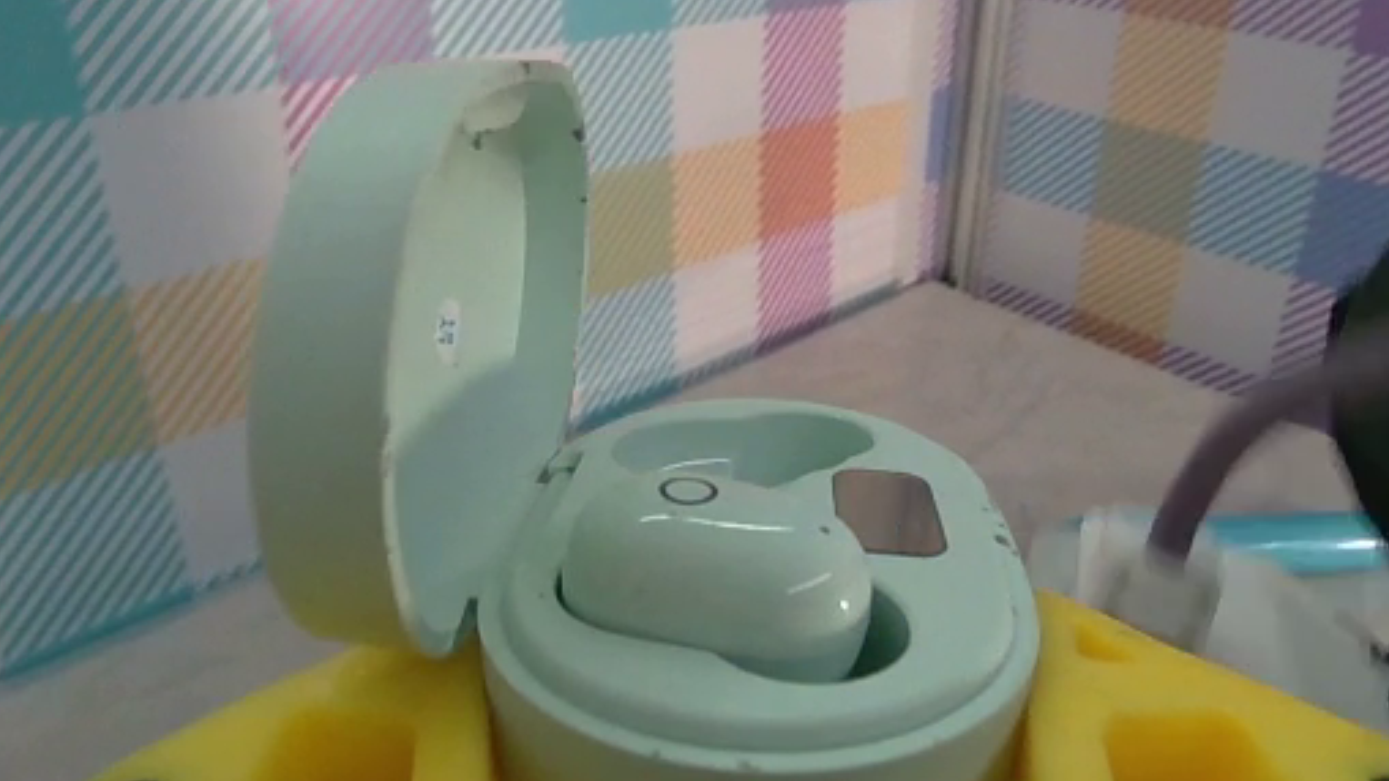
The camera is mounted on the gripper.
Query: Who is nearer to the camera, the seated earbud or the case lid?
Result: The seated earbud.
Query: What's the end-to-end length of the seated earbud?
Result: 0.020m.
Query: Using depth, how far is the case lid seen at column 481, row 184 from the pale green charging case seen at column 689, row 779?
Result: 0.052m.
